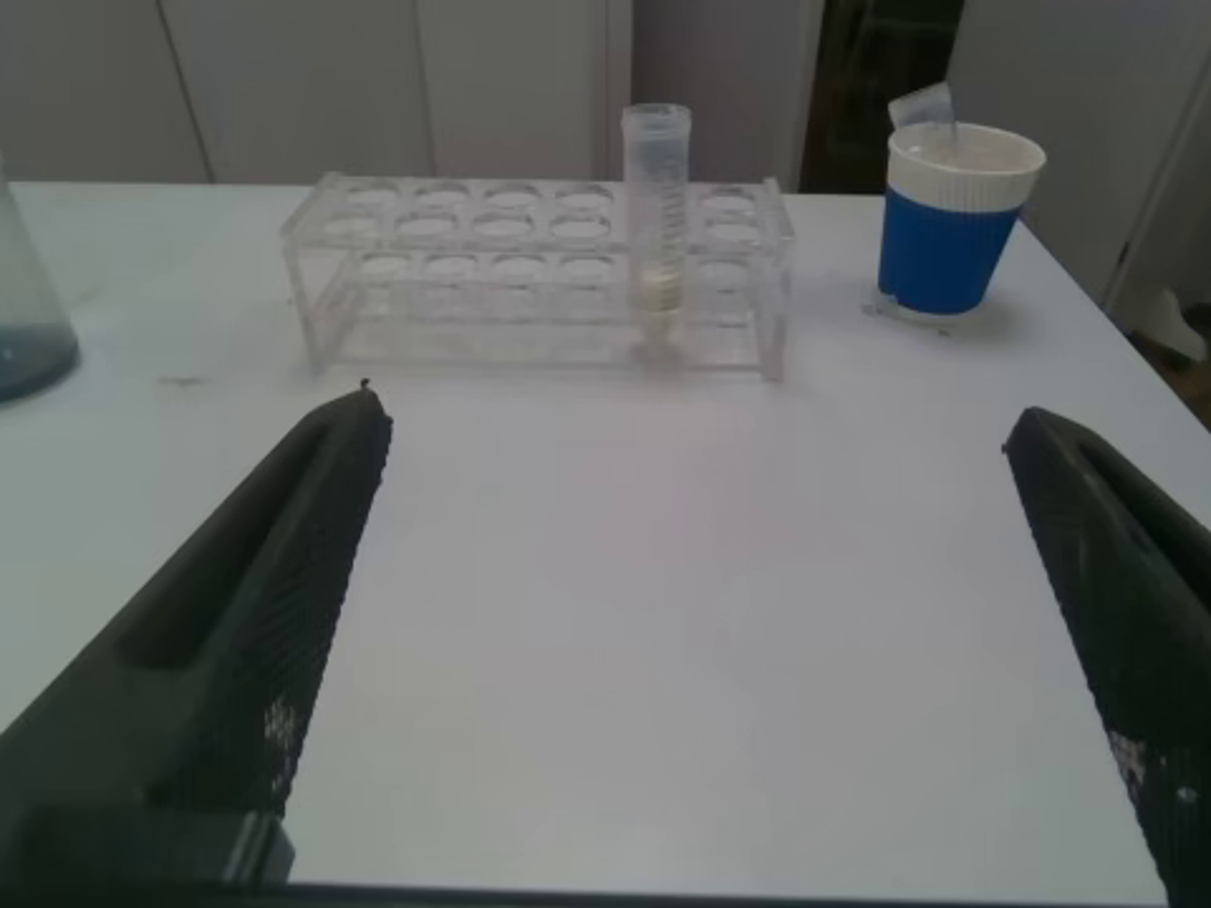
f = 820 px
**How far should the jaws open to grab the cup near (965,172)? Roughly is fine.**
My estimate is 6 cm.

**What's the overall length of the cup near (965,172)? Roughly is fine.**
I'd say 10 cm.

